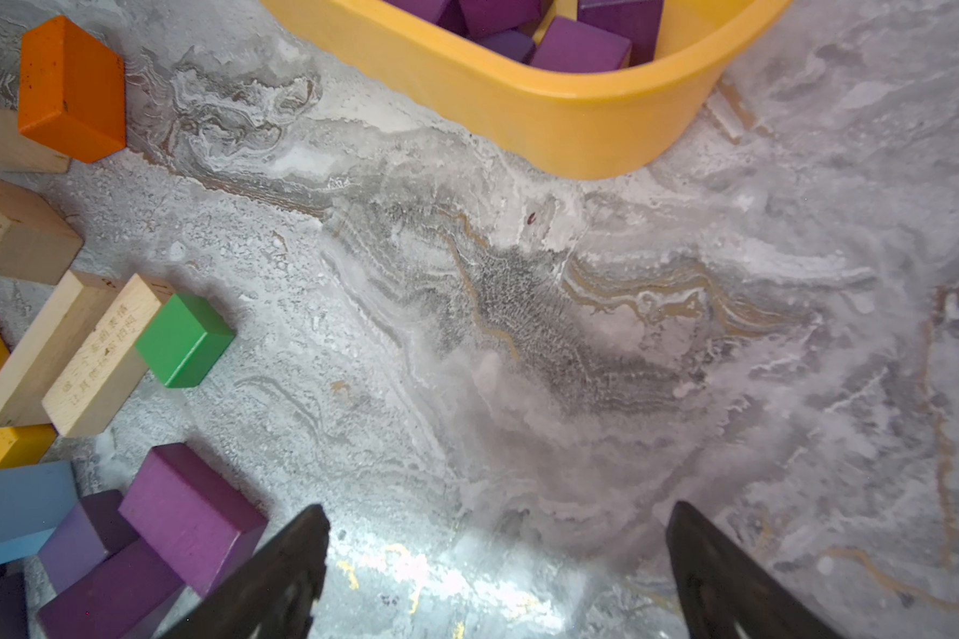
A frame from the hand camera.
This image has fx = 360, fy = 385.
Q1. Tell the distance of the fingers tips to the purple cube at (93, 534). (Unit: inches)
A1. 7.4 inches

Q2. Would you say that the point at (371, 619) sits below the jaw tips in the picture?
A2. yep

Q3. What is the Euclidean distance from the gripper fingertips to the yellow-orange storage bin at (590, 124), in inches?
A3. 4.0 inches

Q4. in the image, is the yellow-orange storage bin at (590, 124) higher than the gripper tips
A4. yep

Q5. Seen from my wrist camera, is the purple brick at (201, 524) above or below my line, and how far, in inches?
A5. down: 1.9 inches

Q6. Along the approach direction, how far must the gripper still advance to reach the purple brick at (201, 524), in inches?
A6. 1.3 inches

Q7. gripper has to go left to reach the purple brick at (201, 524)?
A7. yep

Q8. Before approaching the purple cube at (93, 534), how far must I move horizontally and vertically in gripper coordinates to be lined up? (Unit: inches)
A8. left: 6.8 inches, down: 2.4 inches

